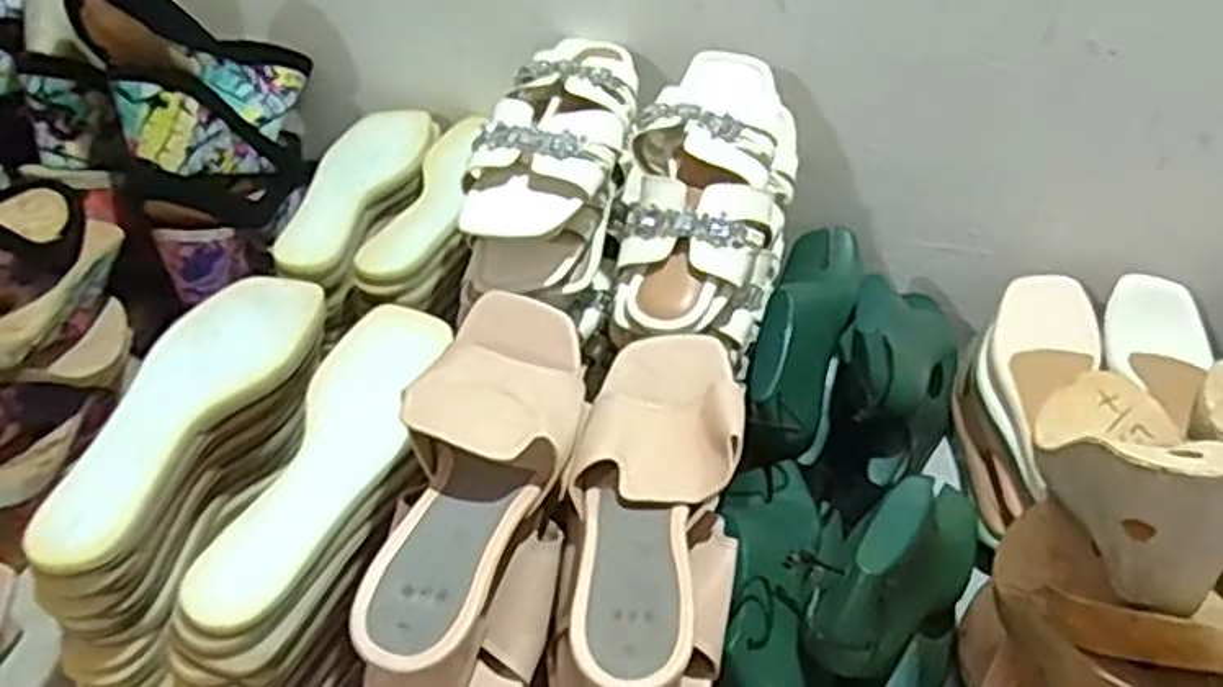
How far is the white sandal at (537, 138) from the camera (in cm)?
71.4
